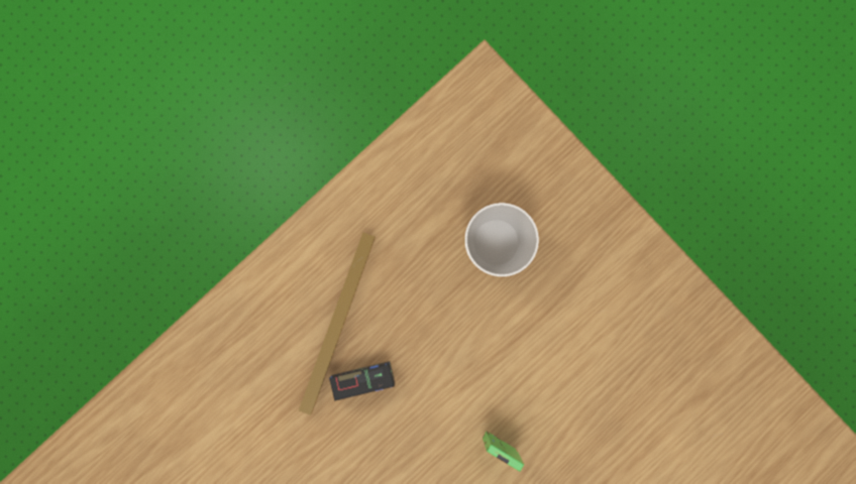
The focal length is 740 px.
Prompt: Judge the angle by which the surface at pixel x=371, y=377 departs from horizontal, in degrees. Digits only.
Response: 0

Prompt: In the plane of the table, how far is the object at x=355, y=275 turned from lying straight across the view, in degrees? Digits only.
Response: 70

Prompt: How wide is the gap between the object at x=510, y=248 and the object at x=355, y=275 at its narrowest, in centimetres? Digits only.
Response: 9.2

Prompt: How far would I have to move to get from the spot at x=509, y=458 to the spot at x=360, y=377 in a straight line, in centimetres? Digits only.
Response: 15.8

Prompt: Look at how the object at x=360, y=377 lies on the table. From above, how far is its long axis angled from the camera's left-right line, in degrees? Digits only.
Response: 14

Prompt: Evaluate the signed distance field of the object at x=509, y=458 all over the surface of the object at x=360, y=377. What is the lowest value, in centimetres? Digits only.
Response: 10.1

